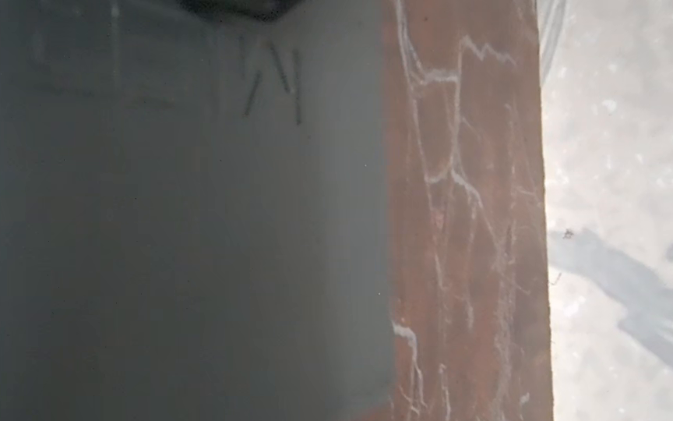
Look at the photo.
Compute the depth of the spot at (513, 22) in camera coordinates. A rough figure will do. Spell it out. two hundred forty-three millimetres
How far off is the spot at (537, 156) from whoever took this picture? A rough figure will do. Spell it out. two hundred sixty-one millimetres
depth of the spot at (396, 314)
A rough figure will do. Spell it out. one hundred fifty-seven millimetres
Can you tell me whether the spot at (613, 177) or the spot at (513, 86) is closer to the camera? the spot at (513, 86)
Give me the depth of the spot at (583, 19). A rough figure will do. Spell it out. two hundred ninety-seven millimetres
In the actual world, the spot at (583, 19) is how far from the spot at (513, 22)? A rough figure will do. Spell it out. seventy-four millimetres
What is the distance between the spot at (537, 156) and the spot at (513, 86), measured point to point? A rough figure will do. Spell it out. thirty-seven millimetres
